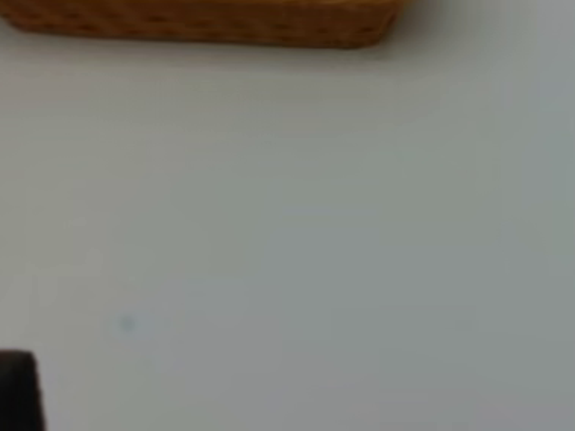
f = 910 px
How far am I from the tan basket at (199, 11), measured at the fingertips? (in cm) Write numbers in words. forty-three centimetres
